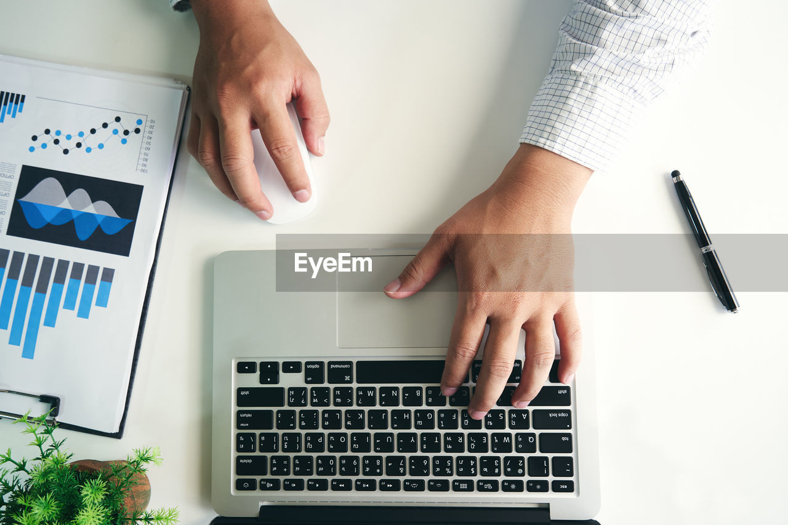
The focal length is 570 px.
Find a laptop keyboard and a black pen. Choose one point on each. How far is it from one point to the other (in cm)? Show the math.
Laptop keyboard: pixel (396, 430), depth ≈ 45.4 cm
Black pen: pixel (705, 247), depth ≈ 47.4 cm
Offset in the image plane ≈ 29.9 cm
Depth offset = 47.4 - 45.4 = 2.0 cm
Straight-line distance = sqrt(offset in the image plane^2 + depth offset^2) = sqrt(29.9^2 + 2.0^2) = 30.0 cm
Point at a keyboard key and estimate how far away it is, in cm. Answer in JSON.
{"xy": [399, 372], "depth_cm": 45.5}
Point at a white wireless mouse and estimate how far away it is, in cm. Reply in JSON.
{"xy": [276, 181], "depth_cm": 47.6}
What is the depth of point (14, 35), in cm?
51.5
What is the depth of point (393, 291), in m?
0.455
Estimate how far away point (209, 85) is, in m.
0.474
